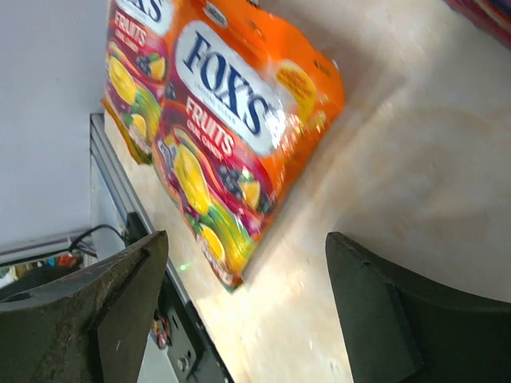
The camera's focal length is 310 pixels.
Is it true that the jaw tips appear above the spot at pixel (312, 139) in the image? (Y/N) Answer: N.
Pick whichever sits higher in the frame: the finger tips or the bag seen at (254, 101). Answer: The bag seen at (254, 101).
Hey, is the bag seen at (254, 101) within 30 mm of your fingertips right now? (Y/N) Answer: N.
